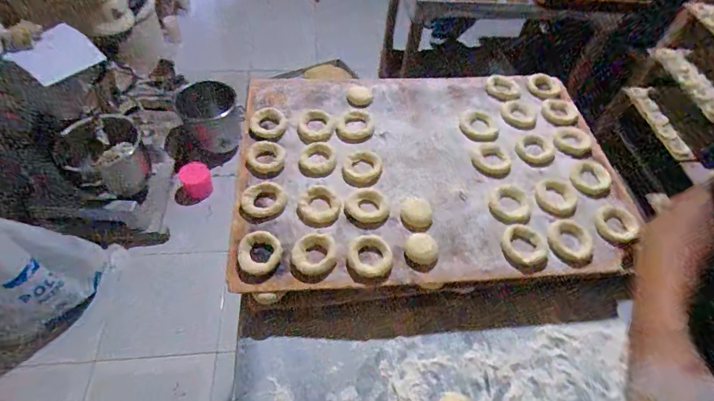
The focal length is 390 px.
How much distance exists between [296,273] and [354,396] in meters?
0.167

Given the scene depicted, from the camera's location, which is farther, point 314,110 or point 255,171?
point 314,110

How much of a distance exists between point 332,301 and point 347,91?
38.8 cm

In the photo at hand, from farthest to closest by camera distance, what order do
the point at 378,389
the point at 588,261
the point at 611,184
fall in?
the point at 611,184, the point at 588,261, the point at 378,389

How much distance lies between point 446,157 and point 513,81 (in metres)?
0.254

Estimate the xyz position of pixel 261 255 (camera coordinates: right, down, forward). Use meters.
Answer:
(-0.128, 0.073, 0.518)

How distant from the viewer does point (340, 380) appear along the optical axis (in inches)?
19.23

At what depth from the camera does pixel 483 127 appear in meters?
0.697

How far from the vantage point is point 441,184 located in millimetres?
612

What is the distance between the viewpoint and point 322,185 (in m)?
0.591

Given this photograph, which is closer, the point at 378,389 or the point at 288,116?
the point at 378,389

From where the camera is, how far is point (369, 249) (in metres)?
0.530

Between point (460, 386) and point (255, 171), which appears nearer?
point (460, 386)

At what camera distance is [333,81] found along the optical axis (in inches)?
29.10

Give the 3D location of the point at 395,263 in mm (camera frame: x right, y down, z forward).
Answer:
(52, 86, 523)

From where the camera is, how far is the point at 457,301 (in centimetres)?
54.3

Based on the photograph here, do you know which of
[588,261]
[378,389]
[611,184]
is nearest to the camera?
[378,389]

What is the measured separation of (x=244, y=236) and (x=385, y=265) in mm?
194

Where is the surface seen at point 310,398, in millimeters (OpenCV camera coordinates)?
(-56, 240, 471)

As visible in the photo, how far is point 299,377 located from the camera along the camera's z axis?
48.3cm

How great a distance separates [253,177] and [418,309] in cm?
31.9

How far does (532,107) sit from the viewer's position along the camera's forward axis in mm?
730

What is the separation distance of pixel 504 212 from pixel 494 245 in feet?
0.206
